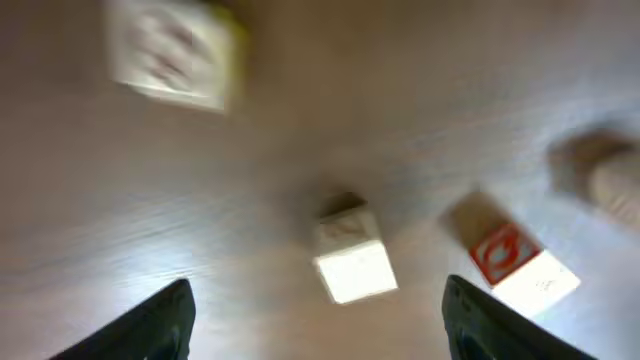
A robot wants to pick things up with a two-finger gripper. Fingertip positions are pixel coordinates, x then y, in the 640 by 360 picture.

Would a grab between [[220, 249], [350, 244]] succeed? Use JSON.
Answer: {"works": false, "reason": "finger_hits_object"}

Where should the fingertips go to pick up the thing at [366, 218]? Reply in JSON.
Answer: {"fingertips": [[303, 259], [402, 223]]}

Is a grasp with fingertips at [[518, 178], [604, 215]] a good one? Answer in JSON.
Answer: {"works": false, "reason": "misses"}

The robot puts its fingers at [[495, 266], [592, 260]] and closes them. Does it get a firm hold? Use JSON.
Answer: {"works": false, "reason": "finger_hits_object"}

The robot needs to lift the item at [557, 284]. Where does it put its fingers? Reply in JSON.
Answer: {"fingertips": [[460, 263], [558, 252]]}

